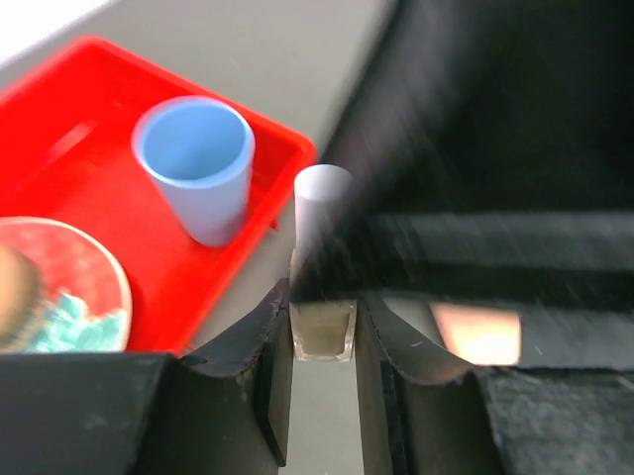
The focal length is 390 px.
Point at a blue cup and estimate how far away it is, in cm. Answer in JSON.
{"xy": [192, 142], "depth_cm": 35.1}
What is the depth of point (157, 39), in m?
0.544
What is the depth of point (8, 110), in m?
0.368
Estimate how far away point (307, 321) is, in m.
0.115
